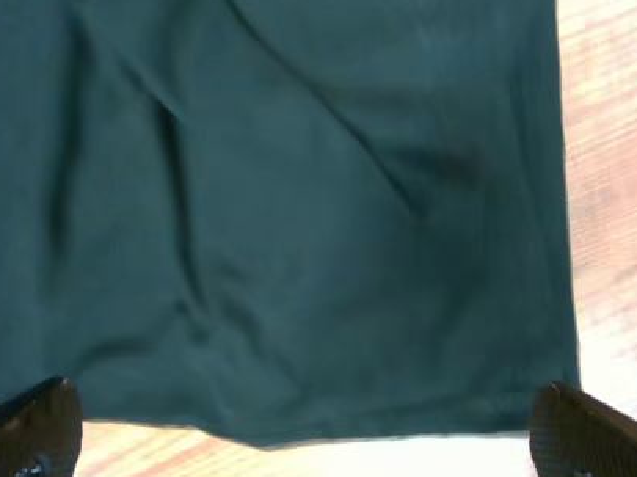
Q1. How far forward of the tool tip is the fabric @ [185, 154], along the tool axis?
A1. Approx. 9.6 in

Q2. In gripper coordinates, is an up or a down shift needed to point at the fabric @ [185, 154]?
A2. Down

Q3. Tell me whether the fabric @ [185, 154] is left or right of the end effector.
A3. Left

